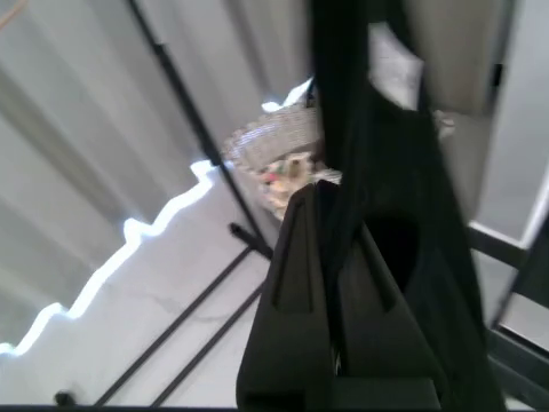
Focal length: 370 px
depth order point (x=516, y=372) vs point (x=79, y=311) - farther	point (x=79, y=311)
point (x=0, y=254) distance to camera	110.4cm
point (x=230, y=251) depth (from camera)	128.1cm
